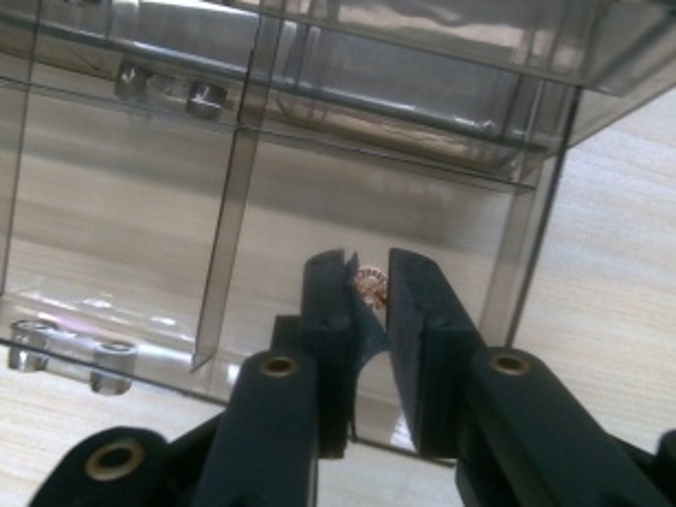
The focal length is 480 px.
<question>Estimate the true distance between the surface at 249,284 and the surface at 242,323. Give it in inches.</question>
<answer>0.6 inches</answer>
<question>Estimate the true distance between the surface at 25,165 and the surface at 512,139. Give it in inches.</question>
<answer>6.9 inches</answer>
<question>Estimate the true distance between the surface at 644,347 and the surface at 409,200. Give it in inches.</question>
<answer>3.5 inches</answer>
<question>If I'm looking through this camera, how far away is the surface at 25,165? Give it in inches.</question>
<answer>6.9 inches</answer>
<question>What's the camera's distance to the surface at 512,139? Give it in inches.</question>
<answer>6.2 inches</answer>
